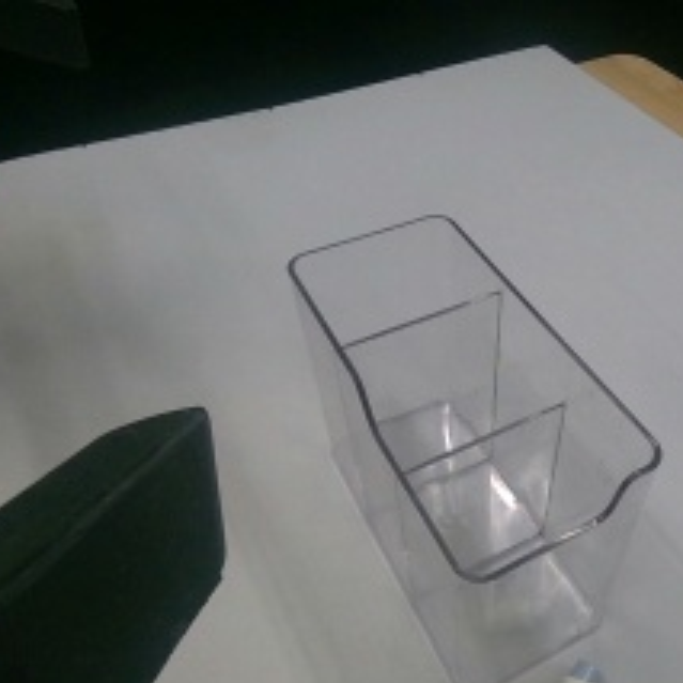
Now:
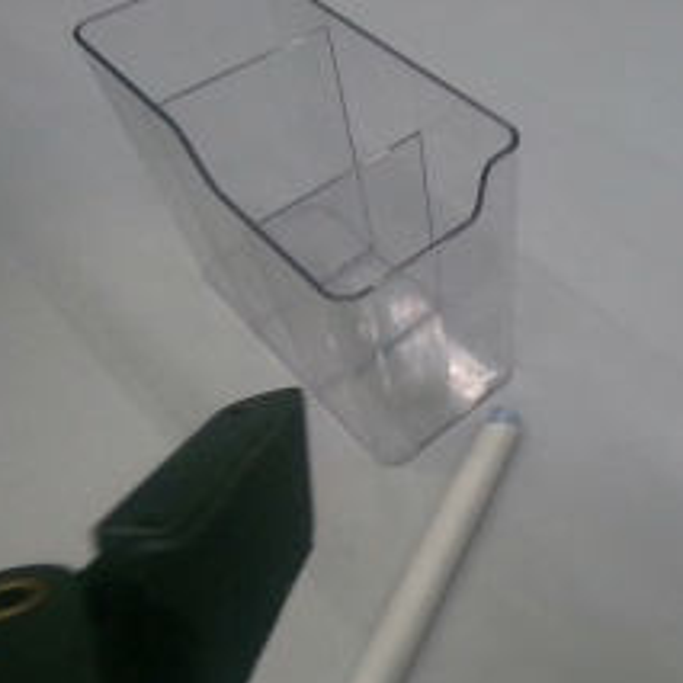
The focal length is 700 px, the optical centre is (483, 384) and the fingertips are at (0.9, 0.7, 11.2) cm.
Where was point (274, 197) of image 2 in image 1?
[417, 392]
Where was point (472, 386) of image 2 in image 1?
[562, 631]
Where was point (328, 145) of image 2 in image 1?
[475, 370]
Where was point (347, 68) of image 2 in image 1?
[509, 330]
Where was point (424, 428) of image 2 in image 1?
[508, 666]
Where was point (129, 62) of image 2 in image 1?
[327, 301]
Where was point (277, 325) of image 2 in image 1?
[389, 520]
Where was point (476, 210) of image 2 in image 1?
[607, 511]
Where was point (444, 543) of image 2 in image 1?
out of view
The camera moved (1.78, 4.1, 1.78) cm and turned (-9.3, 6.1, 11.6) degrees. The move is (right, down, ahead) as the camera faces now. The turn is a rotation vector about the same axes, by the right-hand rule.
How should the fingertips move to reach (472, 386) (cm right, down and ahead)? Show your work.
Match in image 1: (562, 631)
Lens distortion: small
Corrected for the turn = (562, 631) rotated by (9.3, -6.1, -11.6) degrees = (520, 496)
Shift in y = 496 - 386 = 110 px
Pixels from centre = 496 - 384 = 112 px
Depth = (focal length * move down - pixels from centre * move ahead) / shift = (700 * 4.1 - 112 * 1.78) / 110 = (2870 - 199.36) / 110 = 2670.64 / 110 = 24.3 cm
Right of the camera = (x - centre x) * depth / focal length = (472 - 483) * 24.3 / 700 = -0.4 cm
Down from the camera = (y - centre y) * depth / focal length = (386 - 384) * 24.3 / 700 = 0.1 cm
From the fingertips = (right, down, depth) - fingertips = (-0.4, 0.1, 24.3) - (0.9, 0.7, 11.2) = (-1.3, -0.6, 13.1) cm
Between the fingers? no
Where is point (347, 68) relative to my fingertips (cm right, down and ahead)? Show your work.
Match in image 1: (509, 330)
Lens distortion: small
Corrected for the turn = (509, 330) rotated by (9.3, -6.1, -11.6) degrees = (411, 217)
Shift in y = 217 - 68 = 149 px
Pixels from centre = 217 - 384 = -167 px
Depth = (focal length * move down - pixels from centre * move ahead) / shift = (700 * 4.1 - (-167) * 1.78) / 149 = (2870 - (-297.26)) / 149 = 3167.26 / 149 = 21.3 cm
Right of the camera = (x - centre x) * depth / focal length = (347 - 483) * 21.3 / 700 = -4.1 cm
Down from the camera = (y - centre y) * depth / focal length = (68 - 384) * 21.3 / 700 = -9.6 cm
From the fingertips = (right, down, depth) - fingertips = (-4.1, -9.6, 21.3) - (0.9, 0.7, 11.2) = (-5.0, -10.3, 10.1) cm
Between the fingers? no
